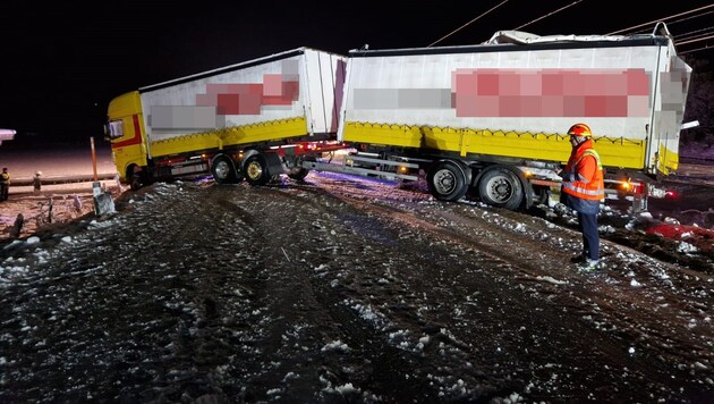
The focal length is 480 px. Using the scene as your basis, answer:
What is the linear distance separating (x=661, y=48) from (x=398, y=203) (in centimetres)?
546

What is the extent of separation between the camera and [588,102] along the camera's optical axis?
8.78m

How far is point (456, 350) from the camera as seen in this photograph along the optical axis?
145 inches

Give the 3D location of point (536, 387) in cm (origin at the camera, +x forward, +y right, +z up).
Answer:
(321, 120, -124)

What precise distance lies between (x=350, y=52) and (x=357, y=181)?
438cm

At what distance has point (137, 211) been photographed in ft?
29.4

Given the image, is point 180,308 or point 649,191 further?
point 649,191

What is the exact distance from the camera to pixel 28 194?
58.0ft

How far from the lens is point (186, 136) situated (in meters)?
14.4

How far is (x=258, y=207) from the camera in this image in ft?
31.4

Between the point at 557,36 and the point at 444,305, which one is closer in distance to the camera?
the point at 444,305

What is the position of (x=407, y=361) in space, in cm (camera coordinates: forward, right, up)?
(353, 37, -117)

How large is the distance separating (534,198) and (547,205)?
38cm

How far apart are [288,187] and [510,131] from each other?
5.87 meters

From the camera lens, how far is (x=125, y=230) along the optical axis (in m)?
7.43

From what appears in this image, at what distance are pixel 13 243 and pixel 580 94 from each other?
9.36m

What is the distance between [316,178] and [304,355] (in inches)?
466

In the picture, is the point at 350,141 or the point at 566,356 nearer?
the point at 566,356

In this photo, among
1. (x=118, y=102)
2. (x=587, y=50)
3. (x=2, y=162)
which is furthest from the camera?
(x=2, y=162)

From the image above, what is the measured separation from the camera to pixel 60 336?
153 inches

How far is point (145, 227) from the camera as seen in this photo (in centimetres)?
769

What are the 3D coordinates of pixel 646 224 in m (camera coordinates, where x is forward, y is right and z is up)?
(8.91, 5.37, -0.41)

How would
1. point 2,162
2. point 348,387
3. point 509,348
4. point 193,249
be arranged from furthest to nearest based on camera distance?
point 2,162, point 193,249, point 509,348, point 348,387
